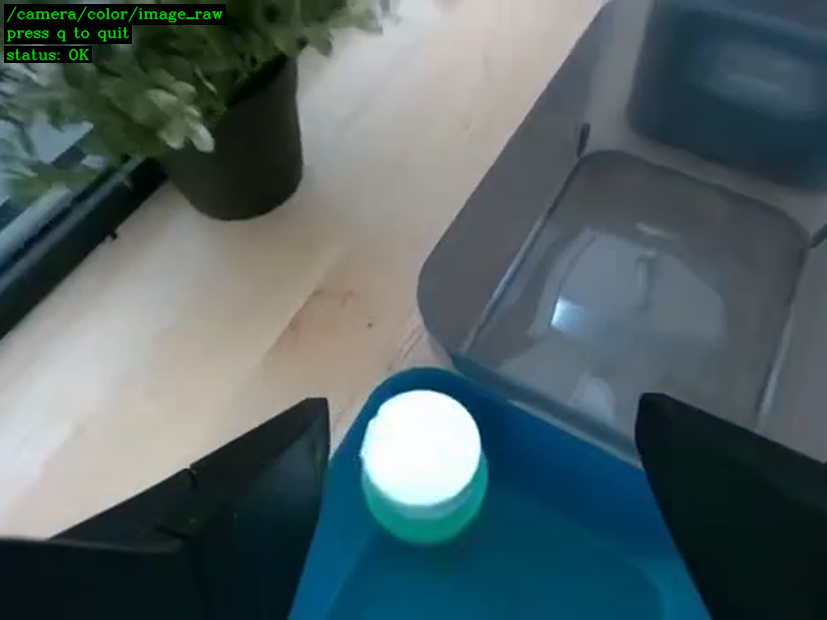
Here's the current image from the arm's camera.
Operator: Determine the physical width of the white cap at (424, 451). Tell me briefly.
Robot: Somewhere near 1.0 inches.
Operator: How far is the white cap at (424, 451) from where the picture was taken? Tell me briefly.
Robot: It's roughly 4.9 inches from the lens.
